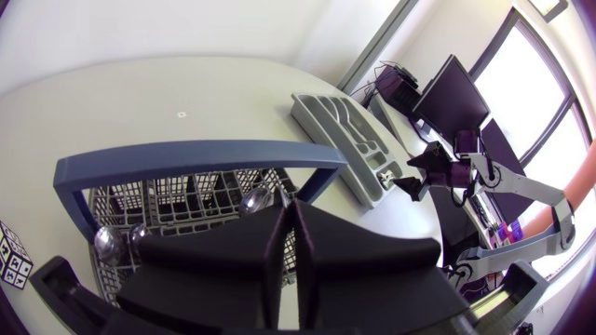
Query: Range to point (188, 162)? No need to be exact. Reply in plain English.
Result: The range from the camera to point (188, 162) is 10 cm.
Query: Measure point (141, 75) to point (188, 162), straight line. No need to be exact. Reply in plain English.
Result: Measured in 3D, the distance from point (141, 75) to point (188, 162) is 48 cm.
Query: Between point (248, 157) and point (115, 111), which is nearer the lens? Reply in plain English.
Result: Measured from the camera, the closer of point (115, 111) and point (248, 157) is point (248, 157).
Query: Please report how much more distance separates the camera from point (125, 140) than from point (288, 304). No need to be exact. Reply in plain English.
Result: The front-to-back separation from point (288, 304) back to point (125, 140) is 4 cm.
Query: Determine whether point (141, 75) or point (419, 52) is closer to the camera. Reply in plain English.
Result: Comparing how far point (141, 75) and point (419, 52) are from the camera, the nearer is point (141, 75).
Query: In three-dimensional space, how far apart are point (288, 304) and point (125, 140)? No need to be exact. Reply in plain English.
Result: The estimated distance from point (125, 140) to point (288, 304) is 38 cm.
